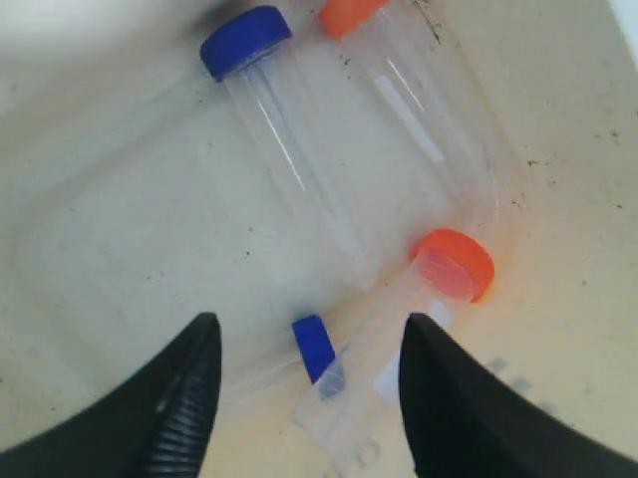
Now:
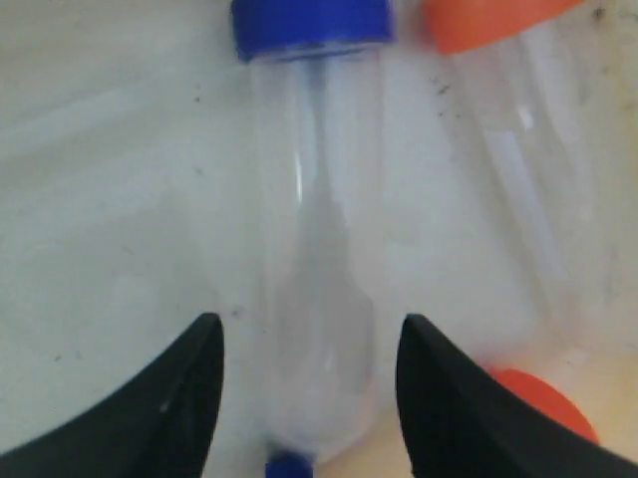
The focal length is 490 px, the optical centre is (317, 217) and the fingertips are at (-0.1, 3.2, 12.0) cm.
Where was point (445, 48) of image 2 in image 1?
[335, 35]
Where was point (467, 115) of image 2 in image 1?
[363, 73]
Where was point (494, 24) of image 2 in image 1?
[355, 15]
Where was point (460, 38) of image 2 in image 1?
[340, 27]
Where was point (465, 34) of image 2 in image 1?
[342, 24]
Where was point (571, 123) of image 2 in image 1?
[419, 62]
